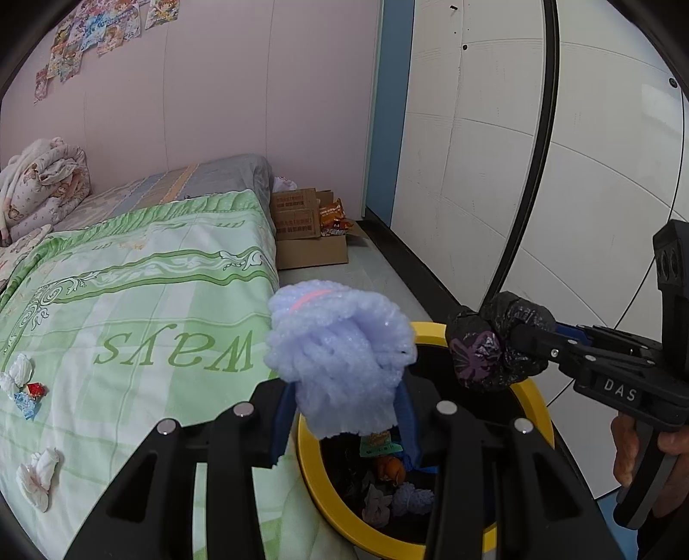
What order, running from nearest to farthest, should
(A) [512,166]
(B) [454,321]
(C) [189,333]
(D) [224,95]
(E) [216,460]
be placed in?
(E) [216,460]
(B) [454,321]
(C) [189,333]
(A) [512,166]
(D) [224,95]

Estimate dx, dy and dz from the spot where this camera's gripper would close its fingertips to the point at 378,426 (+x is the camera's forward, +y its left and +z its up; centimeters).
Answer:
(-2.4, -1.5, -2.4)

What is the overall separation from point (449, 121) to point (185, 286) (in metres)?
0.965

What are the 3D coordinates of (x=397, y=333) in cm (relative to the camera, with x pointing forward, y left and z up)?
(10.1, -2.0, -1.6)

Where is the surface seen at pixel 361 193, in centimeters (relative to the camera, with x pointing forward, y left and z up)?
(163.9, -11.0, 65.3)

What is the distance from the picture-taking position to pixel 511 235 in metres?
0.639

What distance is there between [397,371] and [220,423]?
0.217ft

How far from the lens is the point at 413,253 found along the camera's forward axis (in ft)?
3.993

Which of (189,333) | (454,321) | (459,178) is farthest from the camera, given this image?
(459,178)

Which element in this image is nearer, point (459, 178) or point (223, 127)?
point (459, 178)

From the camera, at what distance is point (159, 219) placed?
1.785 ft

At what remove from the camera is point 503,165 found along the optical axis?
60.2 centimetres

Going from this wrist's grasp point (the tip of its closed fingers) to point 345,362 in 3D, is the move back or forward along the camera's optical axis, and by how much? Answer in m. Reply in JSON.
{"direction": "back", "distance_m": 0.043}

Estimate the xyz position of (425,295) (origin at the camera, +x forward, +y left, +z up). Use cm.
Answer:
(115.3, -36.0, -1.0)

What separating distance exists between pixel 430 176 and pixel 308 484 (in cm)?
107.6

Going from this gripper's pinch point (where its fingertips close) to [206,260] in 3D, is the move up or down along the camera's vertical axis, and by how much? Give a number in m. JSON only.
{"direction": "up", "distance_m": 0.089}

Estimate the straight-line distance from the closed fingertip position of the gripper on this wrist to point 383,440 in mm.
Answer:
351

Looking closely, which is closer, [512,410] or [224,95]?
[512,410]

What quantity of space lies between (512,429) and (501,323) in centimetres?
11.7

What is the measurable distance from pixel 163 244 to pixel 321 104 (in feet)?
4.169

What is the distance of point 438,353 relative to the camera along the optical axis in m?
0.321

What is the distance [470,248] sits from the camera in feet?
2.700

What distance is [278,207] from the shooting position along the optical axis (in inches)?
48.99

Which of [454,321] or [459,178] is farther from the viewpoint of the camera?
[459,178]

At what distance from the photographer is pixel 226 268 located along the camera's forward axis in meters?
0.391

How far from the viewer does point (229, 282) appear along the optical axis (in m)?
0.361

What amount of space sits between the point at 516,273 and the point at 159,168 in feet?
5.885
